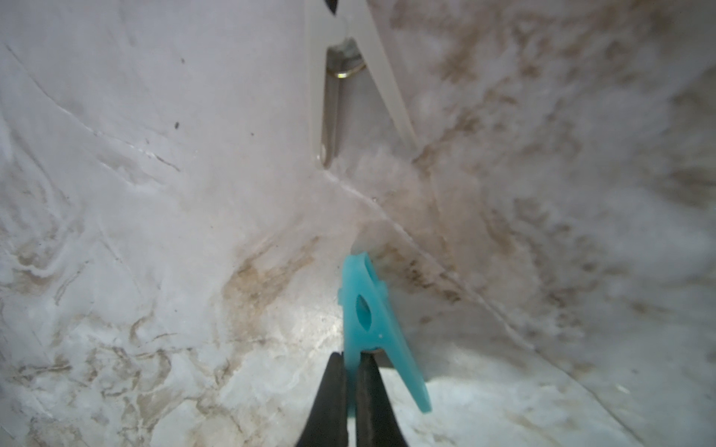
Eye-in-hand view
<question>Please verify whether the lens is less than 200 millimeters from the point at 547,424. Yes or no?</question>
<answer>Yes</answer>
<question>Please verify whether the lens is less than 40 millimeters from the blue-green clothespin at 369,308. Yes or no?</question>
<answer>No</answer>
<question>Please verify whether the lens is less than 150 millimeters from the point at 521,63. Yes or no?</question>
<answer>Yes</answer>
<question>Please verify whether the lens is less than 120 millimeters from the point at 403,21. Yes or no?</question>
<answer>Yes</answer>
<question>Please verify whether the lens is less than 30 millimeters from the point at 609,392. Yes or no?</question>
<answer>No</answer>
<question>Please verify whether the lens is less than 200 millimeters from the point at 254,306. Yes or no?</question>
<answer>Yes</answer>
